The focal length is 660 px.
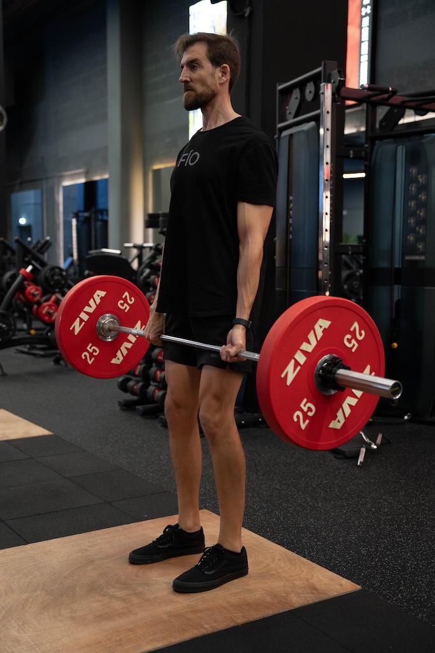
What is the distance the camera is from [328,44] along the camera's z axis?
384 cm

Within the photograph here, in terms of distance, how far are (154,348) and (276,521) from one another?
1.88 m

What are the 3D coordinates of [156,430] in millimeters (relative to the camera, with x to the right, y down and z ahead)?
(-338, 571, 3635)

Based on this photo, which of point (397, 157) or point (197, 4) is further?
point (197, 4)

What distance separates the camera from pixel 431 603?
5.66 ft

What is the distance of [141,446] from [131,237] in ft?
20.8

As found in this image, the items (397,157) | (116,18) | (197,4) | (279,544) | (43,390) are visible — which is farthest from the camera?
(116,18)

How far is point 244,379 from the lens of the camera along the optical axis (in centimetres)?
379

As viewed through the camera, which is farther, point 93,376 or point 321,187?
point 321,187

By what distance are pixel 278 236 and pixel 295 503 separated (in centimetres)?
152

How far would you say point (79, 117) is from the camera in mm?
10773

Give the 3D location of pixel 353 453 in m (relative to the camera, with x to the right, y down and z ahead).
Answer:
(0.64, 0.59, 3.09)

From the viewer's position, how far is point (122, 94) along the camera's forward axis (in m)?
9.15

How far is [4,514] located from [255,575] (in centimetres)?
101

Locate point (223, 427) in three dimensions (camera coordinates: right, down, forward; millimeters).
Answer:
(15, 260, 1695)

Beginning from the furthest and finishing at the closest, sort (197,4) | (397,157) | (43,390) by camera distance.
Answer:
(197,4) > (43,390) > (397,157)

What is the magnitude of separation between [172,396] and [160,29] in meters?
8.12

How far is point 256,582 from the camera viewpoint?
1.75 metres

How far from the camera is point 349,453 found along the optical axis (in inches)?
121

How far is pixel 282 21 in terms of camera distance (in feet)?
12.1

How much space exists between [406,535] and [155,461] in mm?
1260

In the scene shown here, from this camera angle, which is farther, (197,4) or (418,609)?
(197,4)

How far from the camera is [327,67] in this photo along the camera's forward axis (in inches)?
119
